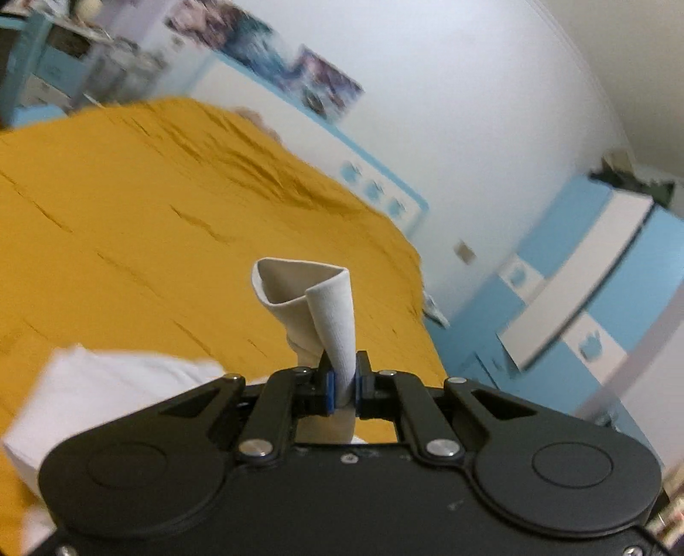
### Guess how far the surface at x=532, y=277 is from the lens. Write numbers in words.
One hundred eighty-two centimetres.

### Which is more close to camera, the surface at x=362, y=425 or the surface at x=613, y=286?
The surface at x=362, y=425.

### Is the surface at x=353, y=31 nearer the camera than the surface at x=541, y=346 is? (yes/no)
Yes.

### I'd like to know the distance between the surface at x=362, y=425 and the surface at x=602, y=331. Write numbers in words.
One hundred forty-six centimetres.

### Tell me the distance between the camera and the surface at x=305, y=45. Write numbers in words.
One hundred twenty-six centimetres.

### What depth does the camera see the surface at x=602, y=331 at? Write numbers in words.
One hundred twenty-four centimetres.

